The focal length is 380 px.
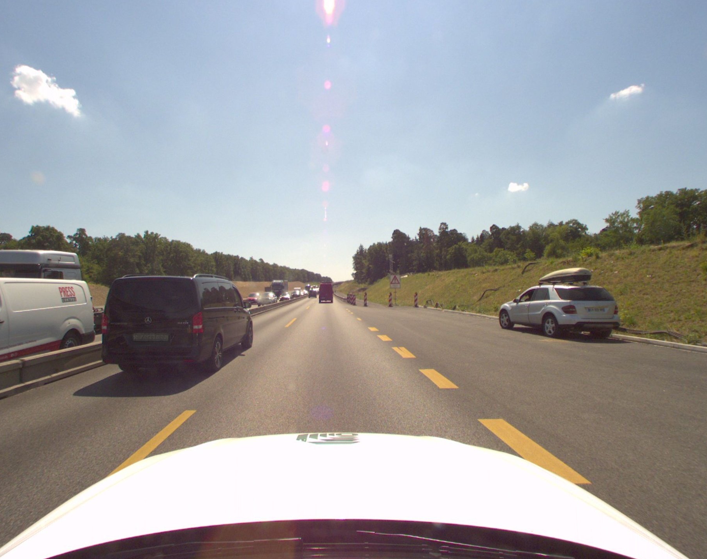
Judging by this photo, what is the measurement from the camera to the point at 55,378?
616cm

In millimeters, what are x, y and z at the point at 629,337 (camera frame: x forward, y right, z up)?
(12521, 8526, -1794)

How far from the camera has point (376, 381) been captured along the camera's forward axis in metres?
6.39

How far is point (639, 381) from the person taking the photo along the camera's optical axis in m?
6.60

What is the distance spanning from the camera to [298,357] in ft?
29.1

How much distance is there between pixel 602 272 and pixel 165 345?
21165 millimetres

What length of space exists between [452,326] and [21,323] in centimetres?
1468

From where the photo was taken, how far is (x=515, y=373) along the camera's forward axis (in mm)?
7197

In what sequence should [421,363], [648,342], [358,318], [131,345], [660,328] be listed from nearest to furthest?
[131,345], [421,363], [648,342], [660,328], [358,318]

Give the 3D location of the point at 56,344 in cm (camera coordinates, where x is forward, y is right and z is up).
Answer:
(750, -634, -136)

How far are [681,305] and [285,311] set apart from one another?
2320cm

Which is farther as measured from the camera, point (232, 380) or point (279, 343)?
point (279, 343)

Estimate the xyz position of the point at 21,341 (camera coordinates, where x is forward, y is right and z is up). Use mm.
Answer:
(6614, -6293, -1144)

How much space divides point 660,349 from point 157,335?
38.7 feet

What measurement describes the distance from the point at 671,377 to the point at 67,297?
1209 cm

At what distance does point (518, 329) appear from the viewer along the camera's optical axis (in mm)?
15338

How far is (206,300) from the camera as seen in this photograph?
6848 millimetres

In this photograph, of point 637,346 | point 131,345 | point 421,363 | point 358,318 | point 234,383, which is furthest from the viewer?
point 358,318

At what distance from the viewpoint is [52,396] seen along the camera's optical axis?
5212 mm

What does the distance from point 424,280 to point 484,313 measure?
101 ft

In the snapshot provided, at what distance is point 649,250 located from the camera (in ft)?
62.4

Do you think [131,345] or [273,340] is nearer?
[131,345]

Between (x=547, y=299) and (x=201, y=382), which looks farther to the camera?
(x=547, y=299)
